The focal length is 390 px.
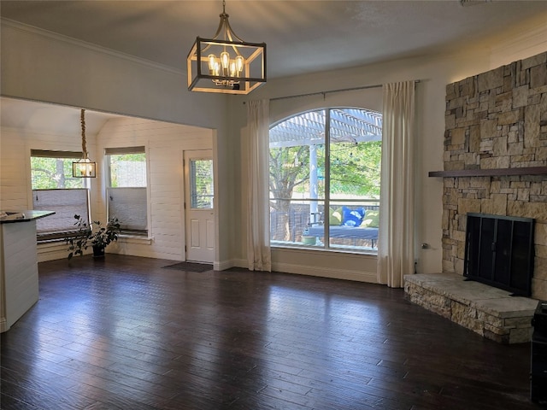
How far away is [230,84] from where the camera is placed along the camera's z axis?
120 inches

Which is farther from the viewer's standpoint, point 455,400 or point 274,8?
point 274,8

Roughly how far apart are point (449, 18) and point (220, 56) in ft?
8.21

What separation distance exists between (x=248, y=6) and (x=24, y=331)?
380 cm

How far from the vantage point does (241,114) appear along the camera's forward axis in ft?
21.9

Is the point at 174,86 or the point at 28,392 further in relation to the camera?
the point at 174,86

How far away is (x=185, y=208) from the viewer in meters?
7.41

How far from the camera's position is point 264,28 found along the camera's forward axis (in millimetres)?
4082

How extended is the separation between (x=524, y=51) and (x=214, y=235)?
5195 millimetres

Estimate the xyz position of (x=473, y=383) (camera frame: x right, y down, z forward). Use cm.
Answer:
(143, 128, 280)

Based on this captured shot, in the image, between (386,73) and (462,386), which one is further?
(386,73)

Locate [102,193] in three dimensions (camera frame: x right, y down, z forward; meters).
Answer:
(-3.69, -0.25, 8.48)

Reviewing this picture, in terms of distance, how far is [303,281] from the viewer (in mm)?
5793

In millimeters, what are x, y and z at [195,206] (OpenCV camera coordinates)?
(-1460, 24, 7324)

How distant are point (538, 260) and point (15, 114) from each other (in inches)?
314

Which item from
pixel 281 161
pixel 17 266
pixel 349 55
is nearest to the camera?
pixel 17 266

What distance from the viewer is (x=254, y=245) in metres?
6.49

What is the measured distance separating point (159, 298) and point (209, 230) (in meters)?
2.28

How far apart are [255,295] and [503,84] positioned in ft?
12.5

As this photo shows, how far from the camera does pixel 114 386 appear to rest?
282 cm

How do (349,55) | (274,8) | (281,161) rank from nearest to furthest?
(274,8) → (349,55) → (281,161)

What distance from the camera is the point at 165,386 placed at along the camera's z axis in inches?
111

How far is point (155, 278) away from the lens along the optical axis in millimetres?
6129
